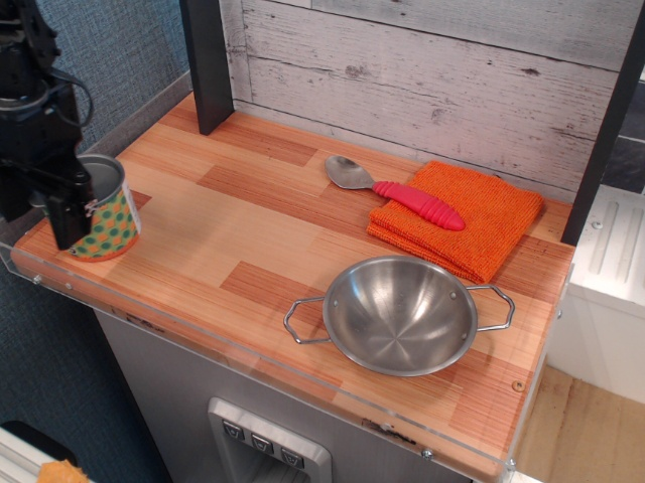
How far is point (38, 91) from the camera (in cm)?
37.0
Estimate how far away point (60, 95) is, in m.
0.388
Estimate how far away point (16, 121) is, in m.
0.368
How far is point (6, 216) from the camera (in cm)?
43.9
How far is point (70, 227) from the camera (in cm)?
40.6
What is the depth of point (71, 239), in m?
0.414
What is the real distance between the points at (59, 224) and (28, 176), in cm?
4.1
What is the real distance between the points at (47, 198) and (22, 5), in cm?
11.8
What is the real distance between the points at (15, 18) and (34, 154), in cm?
8.1
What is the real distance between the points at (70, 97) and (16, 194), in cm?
9.3
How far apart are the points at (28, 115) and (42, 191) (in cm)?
5.7
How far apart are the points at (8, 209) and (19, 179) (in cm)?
3.5
